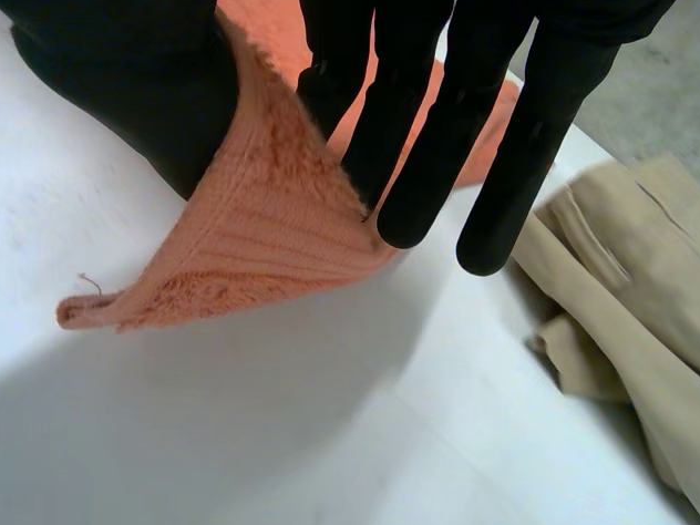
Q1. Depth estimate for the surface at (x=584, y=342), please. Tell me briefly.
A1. Around 206mm.

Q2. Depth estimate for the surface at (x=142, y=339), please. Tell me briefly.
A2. Around 128mm.

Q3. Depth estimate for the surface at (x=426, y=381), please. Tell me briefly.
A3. Around 170mm.

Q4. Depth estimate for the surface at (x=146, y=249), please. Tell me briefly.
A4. Around 145mm.

